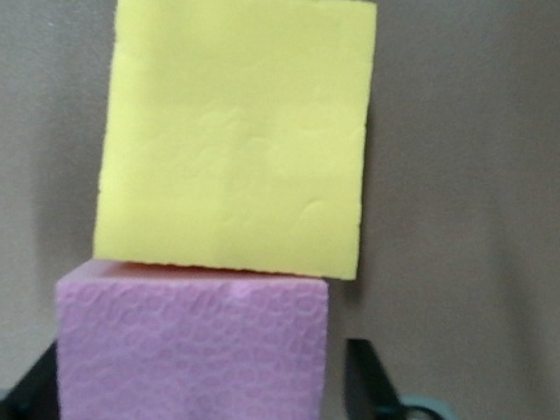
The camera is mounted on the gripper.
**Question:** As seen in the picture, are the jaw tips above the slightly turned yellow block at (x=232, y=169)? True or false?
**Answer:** False.

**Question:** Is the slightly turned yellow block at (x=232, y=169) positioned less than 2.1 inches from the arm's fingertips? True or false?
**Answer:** False.

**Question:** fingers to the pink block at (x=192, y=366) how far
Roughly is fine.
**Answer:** 6 centimeters.

